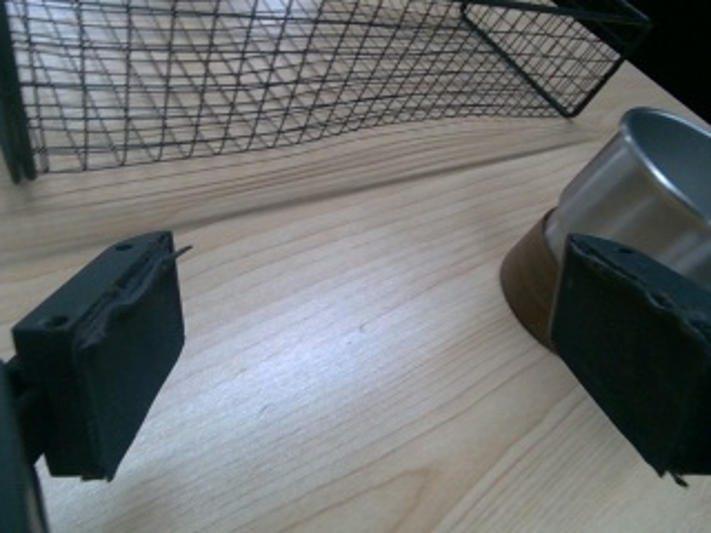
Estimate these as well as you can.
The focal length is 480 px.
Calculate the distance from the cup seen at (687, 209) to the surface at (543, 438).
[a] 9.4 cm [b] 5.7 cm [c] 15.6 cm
a
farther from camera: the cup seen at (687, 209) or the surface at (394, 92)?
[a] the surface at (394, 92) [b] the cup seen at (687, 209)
a
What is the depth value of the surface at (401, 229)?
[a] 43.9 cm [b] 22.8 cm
b
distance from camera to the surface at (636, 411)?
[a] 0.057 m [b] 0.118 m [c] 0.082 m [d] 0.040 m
c
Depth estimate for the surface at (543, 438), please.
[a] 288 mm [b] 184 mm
b
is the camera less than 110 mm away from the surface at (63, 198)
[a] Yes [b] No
b
